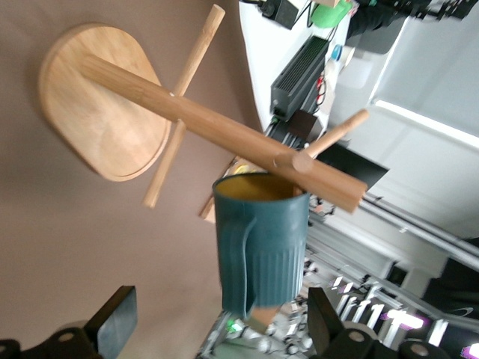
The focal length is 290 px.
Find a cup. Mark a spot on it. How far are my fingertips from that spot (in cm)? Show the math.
Where the fingertips would meet: at (223, 292), depth: about 16.4 cm
Cup: at (262, 247), depth: about 20.2 cm
Ahead = object depth - fingertip depth = 20.2 - 16.4 = 3.8 cm
Right of the fingertips: about 2.5 cm
Down from the fingertips: about -1.8 cm
Total distance = sqrt(ahead^2 + right^2 + down^2) = sqrt(3.8^2 + 2.5^2 + (-1.8)^2) = 4.9 cm
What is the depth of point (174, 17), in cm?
35.9
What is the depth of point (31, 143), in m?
0.279
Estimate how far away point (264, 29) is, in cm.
58.0
